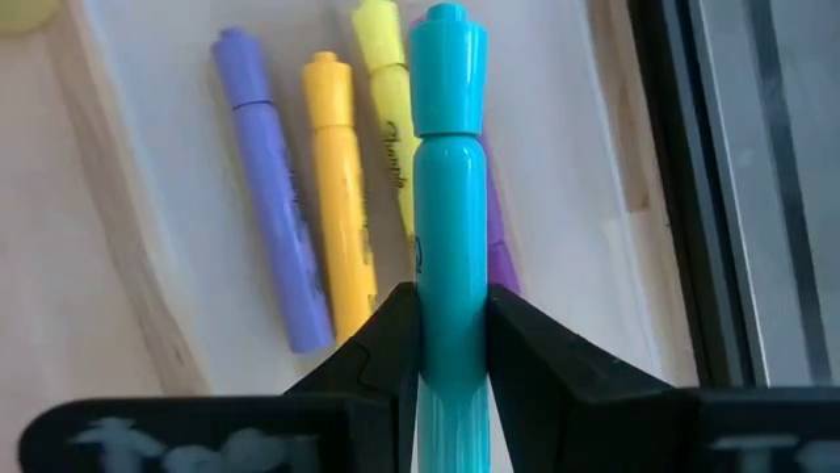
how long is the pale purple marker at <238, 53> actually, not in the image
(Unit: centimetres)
around 12.4 cm

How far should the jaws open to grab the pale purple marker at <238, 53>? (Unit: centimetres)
around 1.7 cm

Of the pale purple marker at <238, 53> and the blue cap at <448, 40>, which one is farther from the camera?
the pale purple marker

